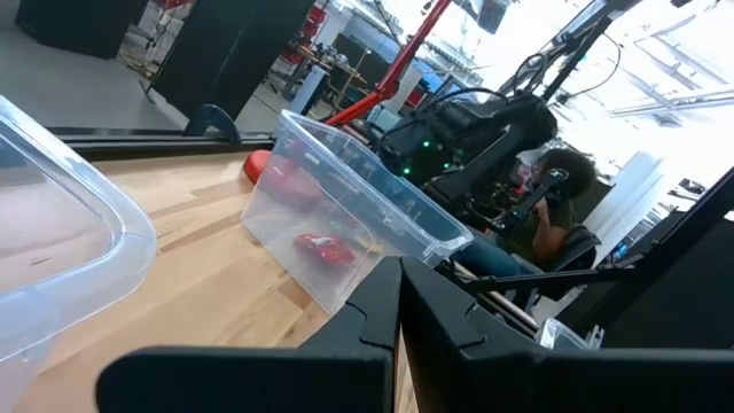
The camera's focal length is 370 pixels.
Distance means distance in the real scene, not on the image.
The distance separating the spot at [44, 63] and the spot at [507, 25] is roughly four hundred fifty centimetres.
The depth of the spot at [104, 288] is eleven centimetres.
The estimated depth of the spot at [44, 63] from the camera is two hundred thirty-nine centimetres.
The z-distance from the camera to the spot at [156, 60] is three hundred fifty-four centimetres.
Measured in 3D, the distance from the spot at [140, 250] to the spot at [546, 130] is seventy-three centimetres.
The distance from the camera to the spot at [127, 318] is twenty-seven centimetres.
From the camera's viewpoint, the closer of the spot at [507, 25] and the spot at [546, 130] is the spot at [546, 130].
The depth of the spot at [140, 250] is thirteen centimetres.
